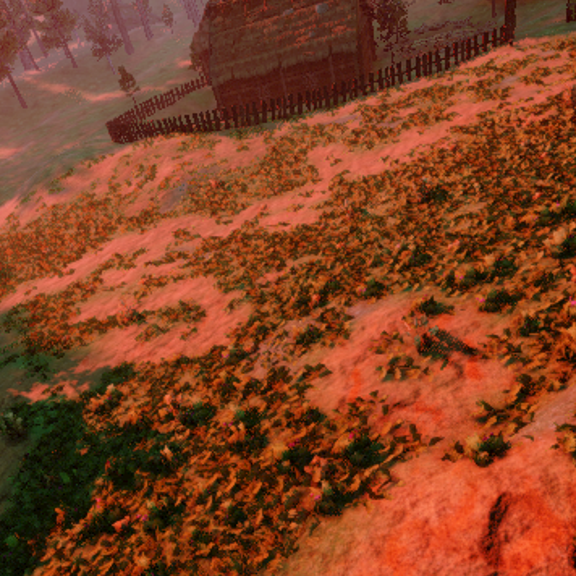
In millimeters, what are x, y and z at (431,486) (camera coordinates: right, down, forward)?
(1901, 2664, 6715)

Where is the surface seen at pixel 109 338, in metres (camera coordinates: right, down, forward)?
(-6.28, 1.84, 17.64)

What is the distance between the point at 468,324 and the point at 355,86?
29656 millimetres

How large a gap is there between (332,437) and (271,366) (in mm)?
3697

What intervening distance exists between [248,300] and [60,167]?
27345 millimetres

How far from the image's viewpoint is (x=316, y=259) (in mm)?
17135

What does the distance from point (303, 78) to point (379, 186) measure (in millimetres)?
25964

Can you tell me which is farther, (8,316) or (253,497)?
(8,316)

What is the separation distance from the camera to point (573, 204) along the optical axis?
13.4 metres

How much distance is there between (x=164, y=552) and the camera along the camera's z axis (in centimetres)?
756

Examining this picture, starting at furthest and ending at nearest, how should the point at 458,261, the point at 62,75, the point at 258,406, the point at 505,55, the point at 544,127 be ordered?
the point at 62,75, the point at 505,55, the point at 544,127, the point at 458,261, the point at 258,406

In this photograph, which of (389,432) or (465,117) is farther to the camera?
(465,117)

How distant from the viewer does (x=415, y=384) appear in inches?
370

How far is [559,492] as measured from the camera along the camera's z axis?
5591mm

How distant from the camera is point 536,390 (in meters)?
8.11

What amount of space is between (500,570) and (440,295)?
7.17m

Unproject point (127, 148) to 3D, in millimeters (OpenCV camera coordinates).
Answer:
(-11232, -9348, 37033)

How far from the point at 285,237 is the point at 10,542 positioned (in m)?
14.7

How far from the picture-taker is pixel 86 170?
3548 cm

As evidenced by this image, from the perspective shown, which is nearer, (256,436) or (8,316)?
(256,436)

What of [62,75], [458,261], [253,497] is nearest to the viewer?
[253,497]

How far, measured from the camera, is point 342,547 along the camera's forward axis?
6.49m

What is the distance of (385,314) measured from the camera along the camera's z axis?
11.8 metres
